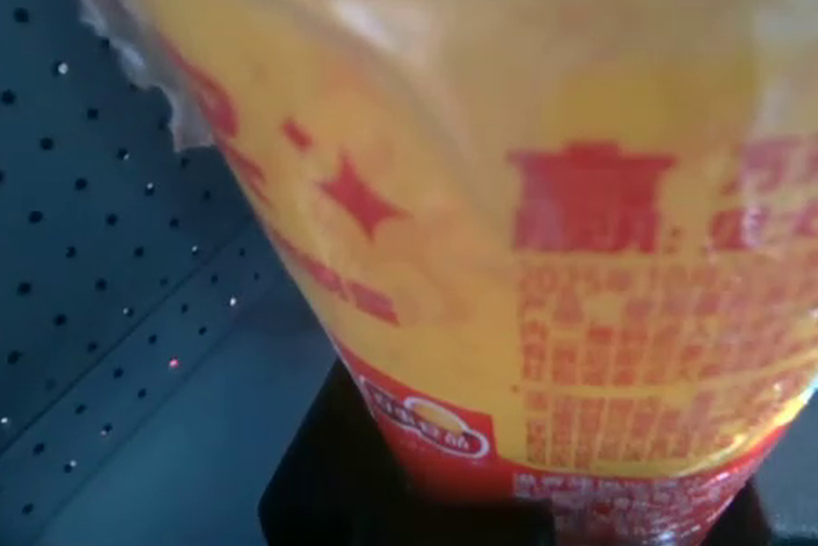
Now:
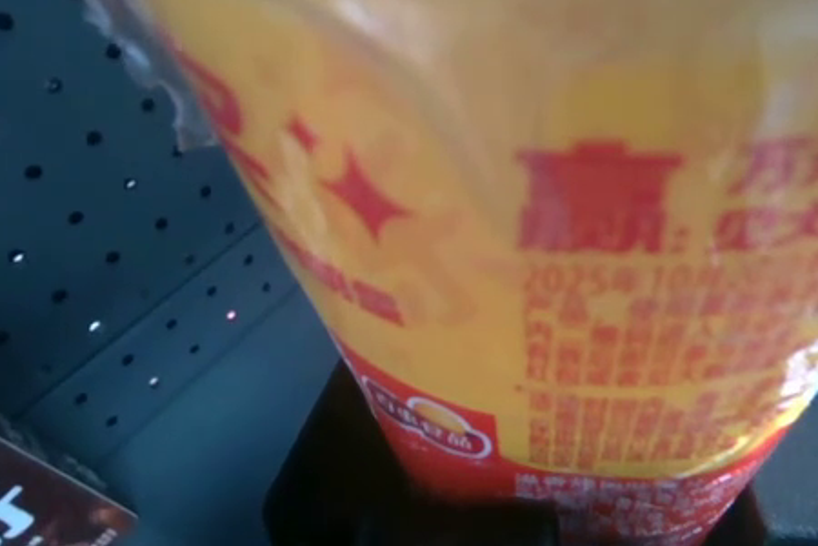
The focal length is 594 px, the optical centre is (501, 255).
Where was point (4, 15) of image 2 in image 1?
out of view
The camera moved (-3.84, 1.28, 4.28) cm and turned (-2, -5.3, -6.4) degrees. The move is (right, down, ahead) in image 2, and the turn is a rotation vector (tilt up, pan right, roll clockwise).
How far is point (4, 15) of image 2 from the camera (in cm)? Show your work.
In image 1: out of view, so can't triangulate
Depth by eye ≈ 20.4 cm
